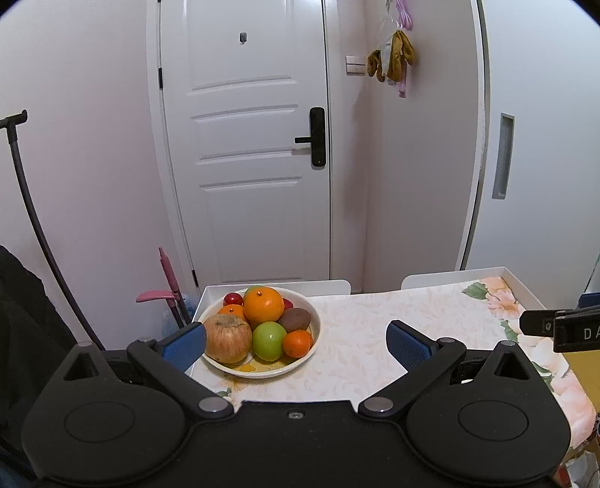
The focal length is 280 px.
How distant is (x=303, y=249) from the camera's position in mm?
1453

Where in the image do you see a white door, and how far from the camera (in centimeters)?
[255, 149], 119.8 centimeters

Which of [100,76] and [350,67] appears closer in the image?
[100,76]

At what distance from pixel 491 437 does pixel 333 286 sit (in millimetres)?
477

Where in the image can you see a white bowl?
(313, 339)

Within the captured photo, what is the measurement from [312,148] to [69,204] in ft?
3.27

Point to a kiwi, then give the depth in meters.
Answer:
(294, 319), 0.422 meters

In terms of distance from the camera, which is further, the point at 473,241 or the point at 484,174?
the point at 473,241

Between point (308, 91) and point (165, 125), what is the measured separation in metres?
0.67

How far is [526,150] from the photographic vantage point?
45.4 centimetres

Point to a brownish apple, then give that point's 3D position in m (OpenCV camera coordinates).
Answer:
(227,338), at (-0.089, 0.098, 0.340)

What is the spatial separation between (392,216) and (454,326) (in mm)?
663

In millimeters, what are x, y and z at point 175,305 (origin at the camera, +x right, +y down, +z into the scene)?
(-304, 110, 649)

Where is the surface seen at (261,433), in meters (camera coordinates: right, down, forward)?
(-0.008, 0.037, 0.052)

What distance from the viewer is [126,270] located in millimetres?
921

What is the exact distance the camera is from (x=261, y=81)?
3.426 ft

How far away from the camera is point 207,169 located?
1.23 metres

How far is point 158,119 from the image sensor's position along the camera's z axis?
1076 millimetres

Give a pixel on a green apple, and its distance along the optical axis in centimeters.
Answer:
(269, 341), 36.9 centimeters

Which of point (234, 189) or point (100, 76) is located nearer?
point (100, 76)

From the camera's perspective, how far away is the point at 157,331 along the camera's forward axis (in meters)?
1.12

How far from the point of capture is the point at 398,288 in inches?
40.21
